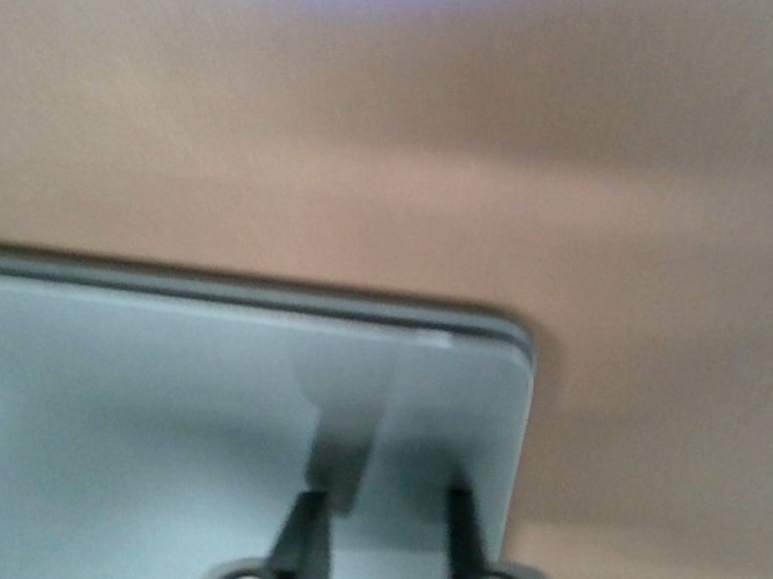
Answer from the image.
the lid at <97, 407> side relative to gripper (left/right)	left
